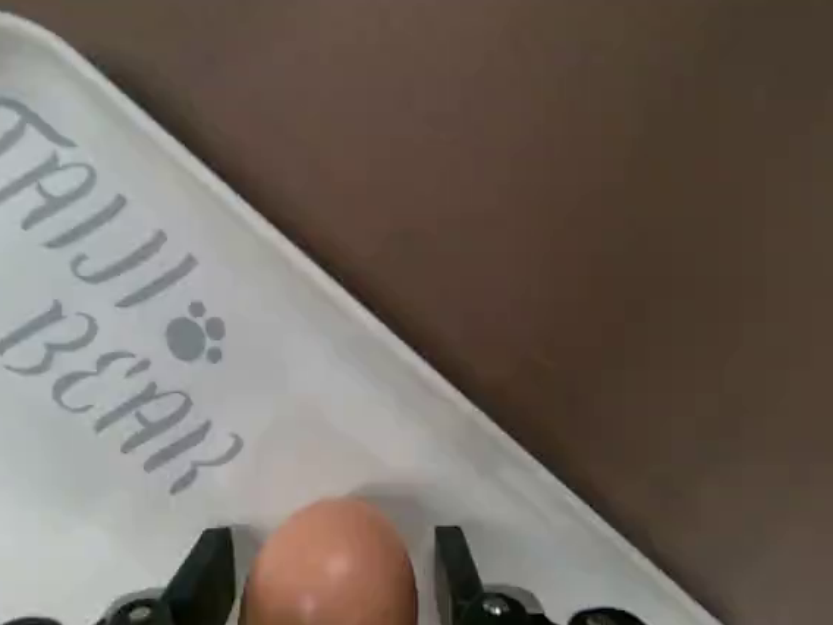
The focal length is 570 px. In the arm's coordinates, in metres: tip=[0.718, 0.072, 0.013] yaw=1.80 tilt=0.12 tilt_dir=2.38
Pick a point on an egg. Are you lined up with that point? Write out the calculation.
Egg: at (329, 587)
Spot straight below the gripper: (337, 547)
Gap right in the image: about -0.002 m
Gap up in the image: about 0.004 m
Image right, in the arm's axes = (cos(yaw), sin(yaw)) = (cos(1.80), sin(1.80)) = (-0.227, 0.974)
Image up, in the arm's axes = (-sin(yaw), cos(yaw)) = (-0.974, -0.227)
Move = gap right * image right + gap up * image up = -0.002 * (-0.227, 0.974) + 0.004 * (-0.974, -0.227) = (-0.003, -0.003) m
Goal = tip + move = (0.718, 0.072) + (-0.003, -0.003) = (0.715, 0.069) m
Distance to move = sqrt((-0.003)^2 + (-0.003)^2) = 0.004 m
Lined up (within 0.02 m)? 0.004 < 0.02, so yes
